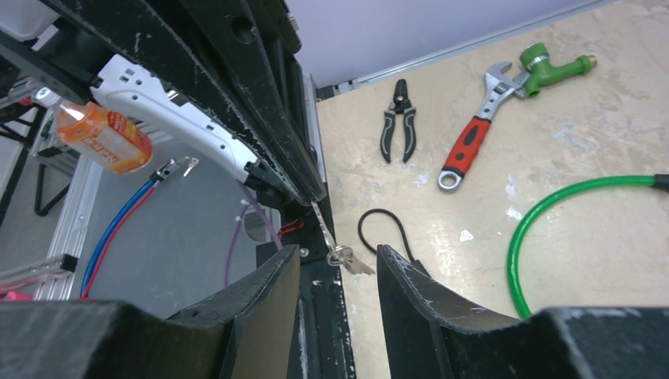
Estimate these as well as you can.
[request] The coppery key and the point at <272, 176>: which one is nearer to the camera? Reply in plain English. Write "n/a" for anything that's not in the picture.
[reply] n/a
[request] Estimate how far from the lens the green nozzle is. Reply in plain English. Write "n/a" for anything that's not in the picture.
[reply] The green nozzle is at a depth of 515 mm.
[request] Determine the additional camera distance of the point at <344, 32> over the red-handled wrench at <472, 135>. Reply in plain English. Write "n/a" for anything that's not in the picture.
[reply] Along the depth axis, the point at <344, 32> lies beyond the red-handled wrench at <472, 135> by 119 mm.
